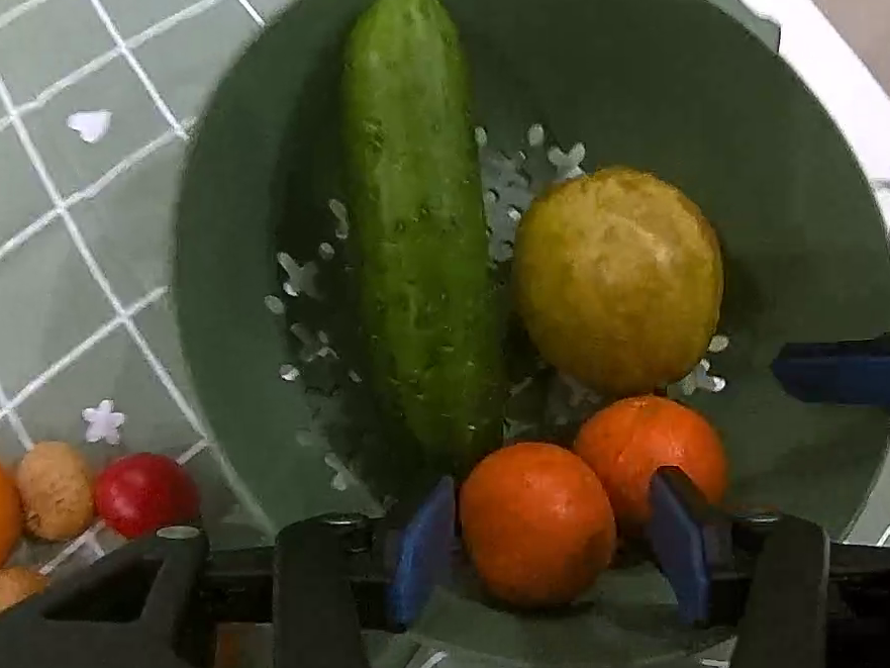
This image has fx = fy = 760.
Does dragging the small red fruit located at (x=143, y=491) rightward take it away from the middle of the image? -> no
If the photo were rotated 90 degrees clockwise, which would be further right: the small red fruit located at (x=143, y=491) or the long dark-green cucumber? -> the long dark-green cucumber
If a flashlight at the long dark-green cucumber were aimed straight at the small red fruit located at (x=143, y=491), which way across the photo would its beam point, left or right? -> left
Which vertical line of a 3x3 composition grid lies farther from the yellow-green round fruit located at (x=618, y=279): left or right? -> left
Would moving the yellow-green round fruit located at (x=618, y=279) a bit to the right, as the camera sees it, bring it sideways closer to the long dark-green cucumber? -> no
